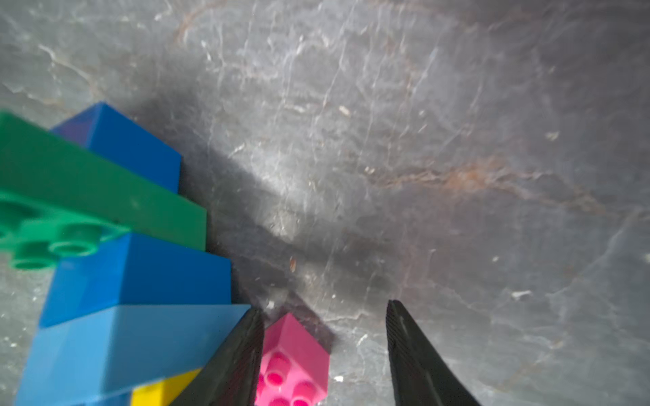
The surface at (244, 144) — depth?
9.7 cm
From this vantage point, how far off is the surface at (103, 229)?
6.6 cm
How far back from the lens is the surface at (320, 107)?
9.0 cm
